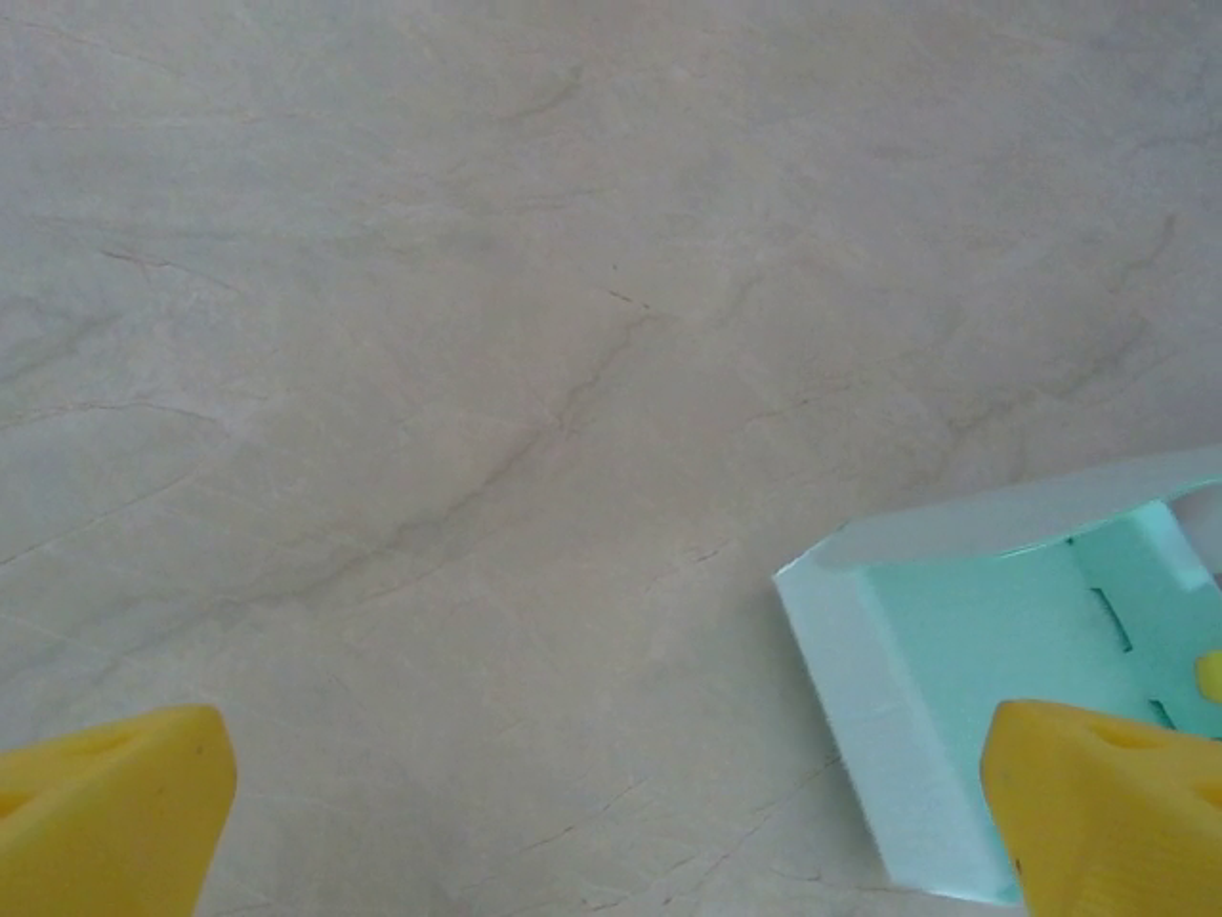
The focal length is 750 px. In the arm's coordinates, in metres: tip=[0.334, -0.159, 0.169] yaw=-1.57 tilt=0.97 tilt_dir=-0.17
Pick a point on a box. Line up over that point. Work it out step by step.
Box: at (974, 652)
Spot straight below the gripper: (484, 815)
Error right in the picture ≈ 0.175 m
Error up in the picture ≈ 0.056 m
Picture right, in the arm's axes = (cos(yaw), sin(yaw)) = (cos(-1.57), sin(-1.57)) = (0.001, -1.000)
Picture up, in the arm's axes = (-sin(yaw), cos(yaw)) = (1.000, 0.001)
Move = error right * picture right + error up * picture up = 0.175 * (0.001, -1.000) + 0.056 * (1.000, 0.001) = (0.056, -0.175) m
New position = tip + move = (0.334, -0.159) + (0.056, -0.175) = (0.390, -0.334) m
Distance to move = sqrt(0.056^2 + (-0.175)^2) = 0.184 m
Lined up already (within 0.02 m)? 0.184 >= 0.02, so no
